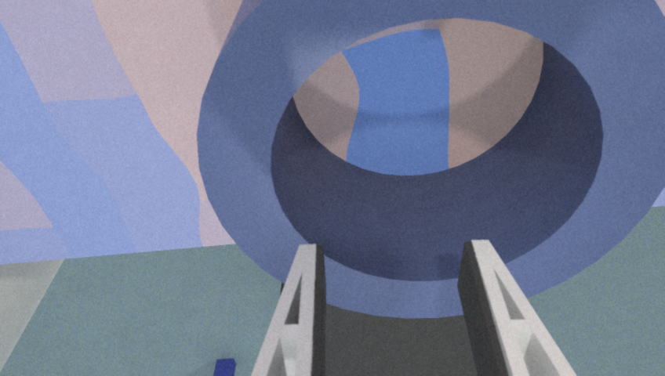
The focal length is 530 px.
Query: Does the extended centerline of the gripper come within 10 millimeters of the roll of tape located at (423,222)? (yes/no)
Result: no
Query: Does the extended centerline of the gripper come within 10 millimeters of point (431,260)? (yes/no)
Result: no
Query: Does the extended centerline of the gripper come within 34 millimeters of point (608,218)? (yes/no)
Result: no
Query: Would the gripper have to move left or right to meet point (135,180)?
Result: left
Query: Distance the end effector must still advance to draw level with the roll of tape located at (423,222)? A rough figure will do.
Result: 39 millimeters
